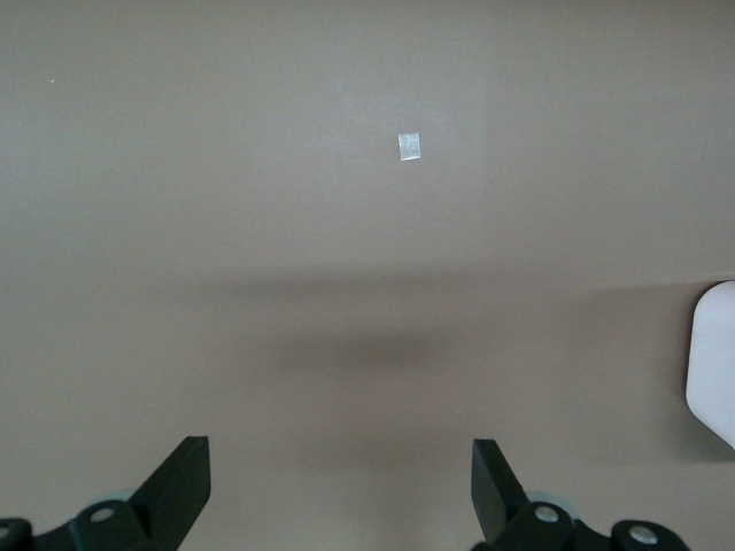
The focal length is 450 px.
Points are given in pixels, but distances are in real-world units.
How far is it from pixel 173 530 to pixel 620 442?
23.19 inches

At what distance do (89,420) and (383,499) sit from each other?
0.39m

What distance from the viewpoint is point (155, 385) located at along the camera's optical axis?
55.3 centimetres

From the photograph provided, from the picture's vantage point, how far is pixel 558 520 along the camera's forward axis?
0.10 meters

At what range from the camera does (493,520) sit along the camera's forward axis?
0.393ft

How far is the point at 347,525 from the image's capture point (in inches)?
23.34

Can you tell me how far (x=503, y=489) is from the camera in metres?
0.12

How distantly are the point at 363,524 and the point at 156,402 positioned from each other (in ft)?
1.03

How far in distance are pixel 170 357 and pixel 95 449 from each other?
172mm

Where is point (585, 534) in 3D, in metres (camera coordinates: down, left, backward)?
(0.058, -0.049, -0.101)

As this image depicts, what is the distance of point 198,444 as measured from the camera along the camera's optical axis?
143mm

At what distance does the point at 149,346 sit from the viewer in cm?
54.1

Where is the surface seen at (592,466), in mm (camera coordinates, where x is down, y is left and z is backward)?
(239, -283, -565)

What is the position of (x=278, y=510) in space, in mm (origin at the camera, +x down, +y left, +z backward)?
(306, 123, -588)

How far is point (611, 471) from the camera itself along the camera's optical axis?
56.7 centimetres

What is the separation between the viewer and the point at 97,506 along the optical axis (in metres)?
0.11

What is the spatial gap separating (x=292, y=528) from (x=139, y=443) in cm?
23.1
